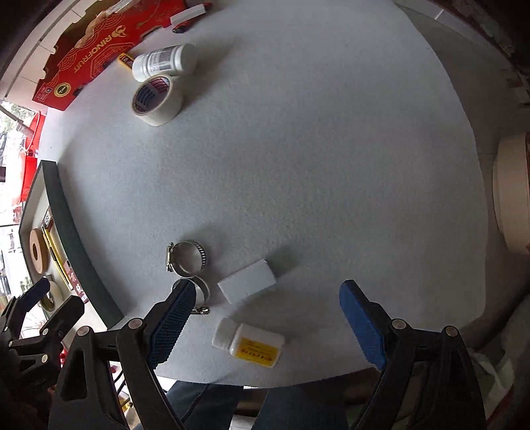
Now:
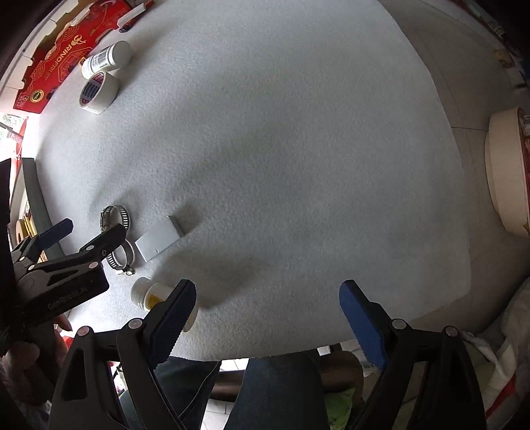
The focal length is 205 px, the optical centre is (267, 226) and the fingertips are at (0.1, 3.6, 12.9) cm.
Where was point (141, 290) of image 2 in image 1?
[228, 333]
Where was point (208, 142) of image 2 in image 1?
[307, 187]
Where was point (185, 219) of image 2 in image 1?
[280, 263]
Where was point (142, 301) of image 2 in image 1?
[229, 344]
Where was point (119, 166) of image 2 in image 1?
[191, 196]
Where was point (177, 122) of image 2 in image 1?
[272, 159]
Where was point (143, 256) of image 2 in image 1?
[227, 298]
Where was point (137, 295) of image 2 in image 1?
[224, 338]
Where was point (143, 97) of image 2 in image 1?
[222, 119]
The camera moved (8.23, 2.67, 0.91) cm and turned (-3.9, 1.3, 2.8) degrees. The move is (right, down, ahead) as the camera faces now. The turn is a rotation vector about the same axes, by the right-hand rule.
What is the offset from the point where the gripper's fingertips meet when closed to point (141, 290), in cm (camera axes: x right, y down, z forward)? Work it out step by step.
Match in image 1: (228, 333)
Lens distortion: too large to triangulate
Estimated depth ~ 15.5 cm
Right of the camera ~ -11.5 cm
Down from the camera ~ 5.9 cm
From the fingertips = (right, down, depth) - fingertips = (-11.5, 5.9, 15.5) - (0.1, 3.6, 12.9) = (-11.6, 2.3, 2.6) cm
Would the fingertips close on that exact spot? no
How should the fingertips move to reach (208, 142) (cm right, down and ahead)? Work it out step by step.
Match in image 1: (307, 187)
Lens distortion: too large to triangulate
Estimated depth ~ 16.5 cm
Right of the camera ~ -5.2 cm
Down from the camera ~ -7.4 cm
From the fingertips = (right, down, depth) - fingertips = (-5.2, -7.4, 16.5) - (0.1, 3.6, 12.9) = (-5.3, -11.0, 3.6) cm
Would the fingertips close on that exact spot? no
